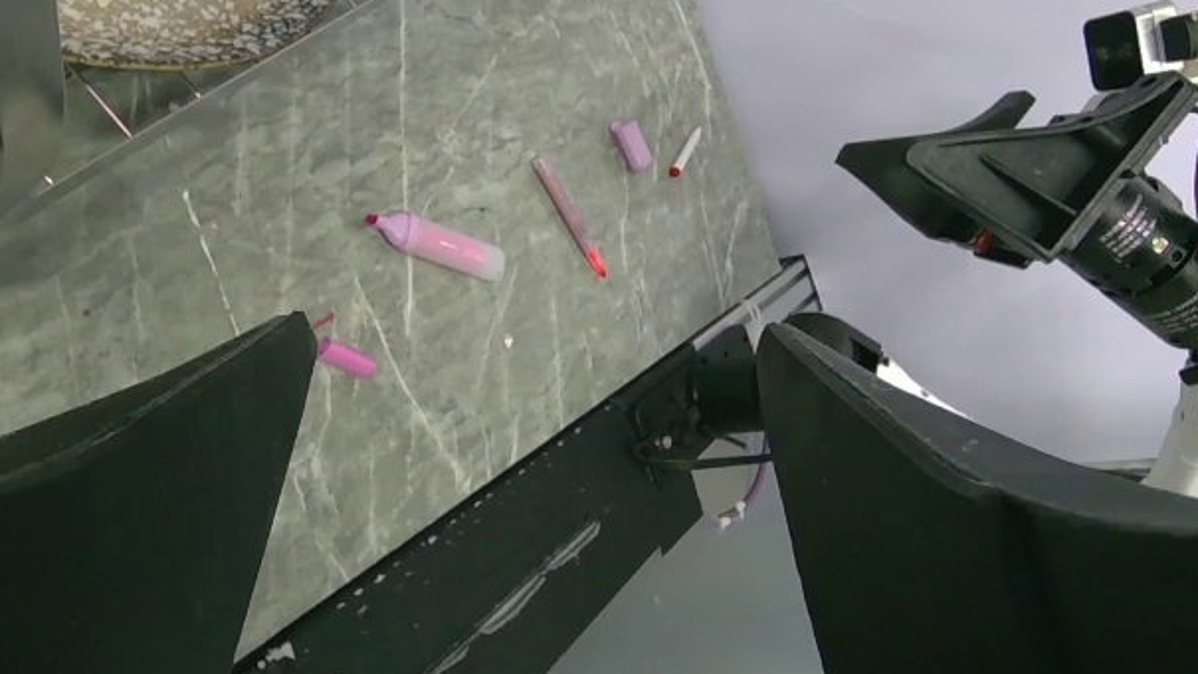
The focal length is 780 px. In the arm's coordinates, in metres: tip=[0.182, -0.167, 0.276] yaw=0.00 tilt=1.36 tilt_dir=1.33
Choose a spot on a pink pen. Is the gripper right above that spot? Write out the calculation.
Pink pen: pixel (428, 240)
Spot straight below the gripper: (70, 441)
Gap right in the picture ~ 0.162 m
Gap up in the picture ~ 0.134 m
Picture right, in the arm's axes = (cos(yaw), sin(yaw)) = (cos(0.00), sin(0.00)) = (1.000, 0.000)
Picture up, in the arm's axes = (-sin(yaw), cos(yaw)) = (0.000, 1.000)
Move = gap right * picture right + gap up * picture up = 0.162 * (1.000, 0.000) + 0.134 * (0.000, 1.000) = (0.162, 0.134) m
New position = tip + move = (0.182, -0.167) + (0.162, 0.134) = (0.344, -0.033) m
Length of the move = sqrt(0.162**2 + 0.134**2) = 0.210 m
Lined up (within 0.02 m)? 0.210 >= 0.02, so no
